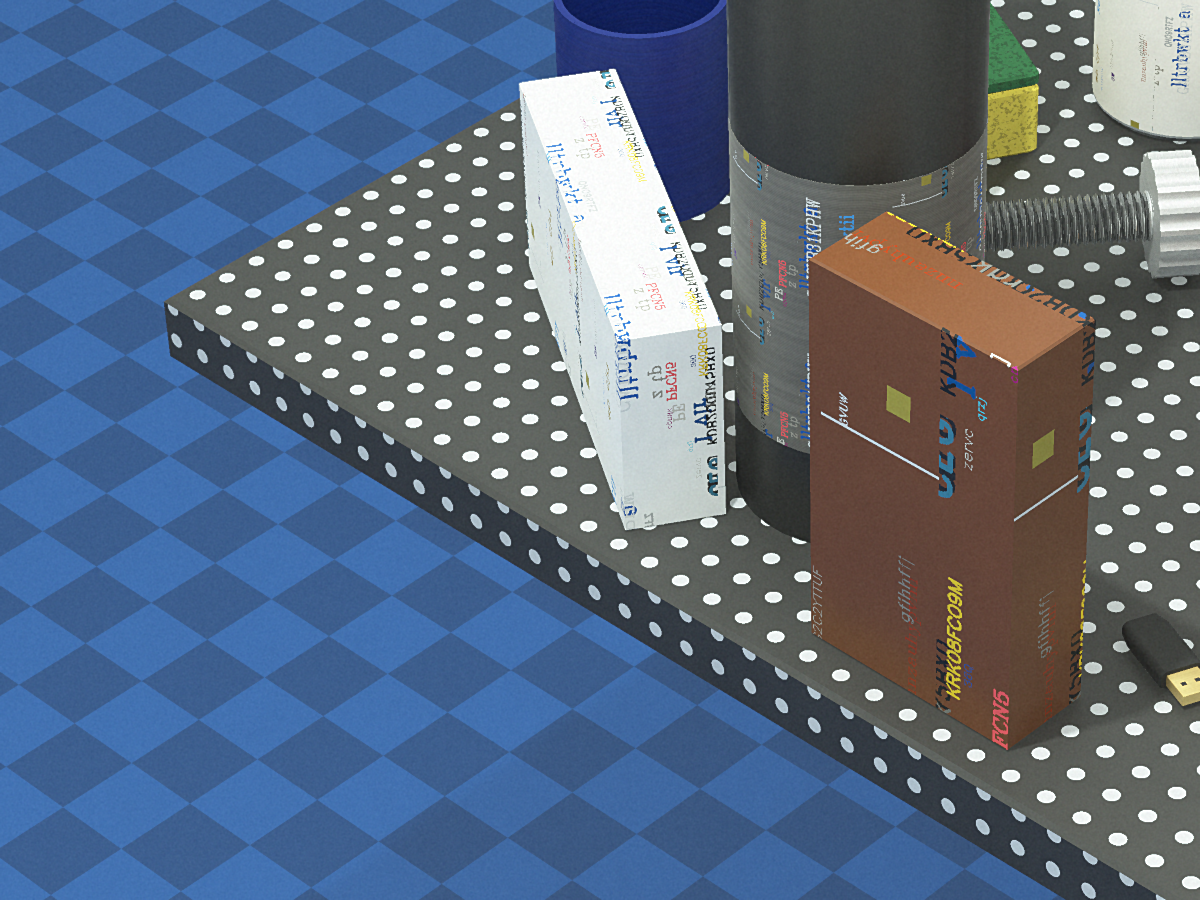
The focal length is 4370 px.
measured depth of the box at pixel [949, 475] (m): 1.41
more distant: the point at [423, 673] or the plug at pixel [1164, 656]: point at [423, 673]
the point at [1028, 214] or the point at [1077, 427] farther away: point at [1028, 214]
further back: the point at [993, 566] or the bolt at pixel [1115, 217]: bolt at pixel [1115, 217]
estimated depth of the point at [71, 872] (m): 2.39
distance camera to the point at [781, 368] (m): 1.51
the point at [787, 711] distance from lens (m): 1.51
